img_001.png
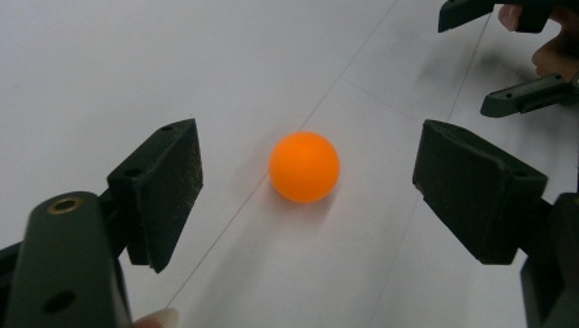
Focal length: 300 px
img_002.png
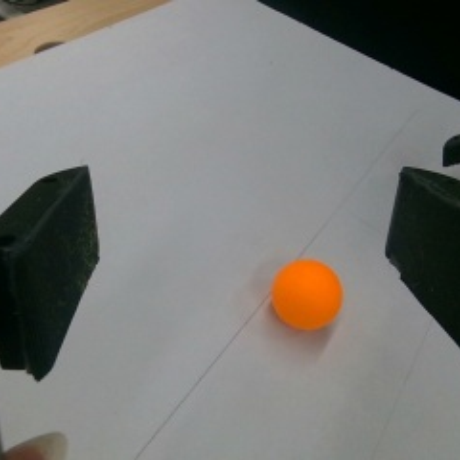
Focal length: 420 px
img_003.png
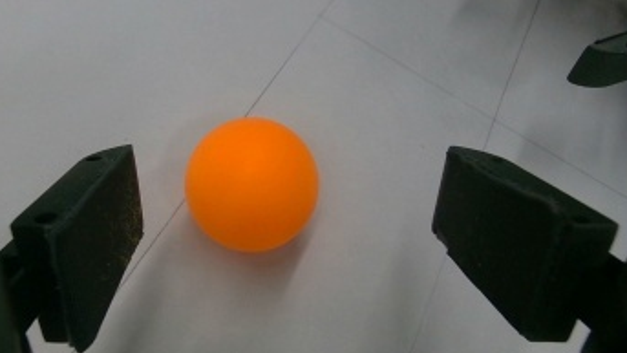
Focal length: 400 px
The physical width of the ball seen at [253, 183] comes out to 0.038 meters.
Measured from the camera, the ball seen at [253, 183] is 0.103 meters away.
